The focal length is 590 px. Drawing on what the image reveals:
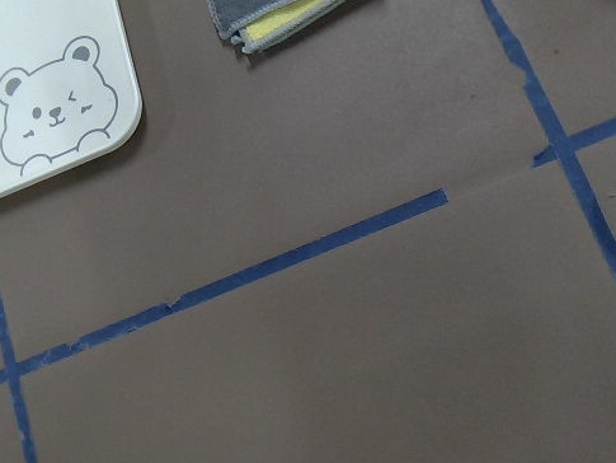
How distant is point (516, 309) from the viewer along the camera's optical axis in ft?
1.117

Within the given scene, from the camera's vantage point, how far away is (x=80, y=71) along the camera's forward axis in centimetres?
44.4

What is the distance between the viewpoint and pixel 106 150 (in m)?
0.418

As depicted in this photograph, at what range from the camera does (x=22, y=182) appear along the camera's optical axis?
42.5 centimetres

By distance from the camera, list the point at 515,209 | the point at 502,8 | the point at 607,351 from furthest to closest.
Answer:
the point at 502,8 → the point at 515,209 → the point at 607,351

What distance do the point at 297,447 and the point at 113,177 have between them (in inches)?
8.93

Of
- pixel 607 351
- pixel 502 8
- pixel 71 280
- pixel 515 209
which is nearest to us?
pixel 607 351

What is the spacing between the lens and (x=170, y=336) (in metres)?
0.388

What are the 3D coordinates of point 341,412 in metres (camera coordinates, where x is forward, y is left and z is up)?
(0.353, -0.020, -0.110)

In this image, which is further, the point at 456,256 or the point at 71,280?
the point at 71,280

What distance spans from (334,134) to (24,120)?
0.797 ft

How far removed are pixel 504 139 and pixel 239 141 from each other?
0.564 ft

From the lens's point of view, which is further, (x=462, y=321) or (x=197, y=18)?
(x=197, y=18)

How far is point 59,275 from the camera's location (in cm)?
41.8

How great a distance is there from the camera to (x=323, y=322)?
1.201 feet

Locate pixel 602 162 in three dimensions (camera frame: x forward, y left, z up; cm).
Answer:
(34.5, -17.1, 4.0)

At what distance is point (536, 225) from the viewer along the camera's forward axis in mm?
347

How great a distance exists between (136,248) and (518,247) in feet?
0.822

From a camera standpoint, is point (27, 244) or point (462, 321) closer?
point (462, 321)

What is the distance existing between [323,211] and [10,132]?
25.6 centimetres

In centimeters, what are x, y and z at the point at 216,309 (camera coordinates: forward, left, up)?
(38.4, 6.0, -5.1)

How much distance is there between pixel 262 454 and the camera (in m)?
0.359

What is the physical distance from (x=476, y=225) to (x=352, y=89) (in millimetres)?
121
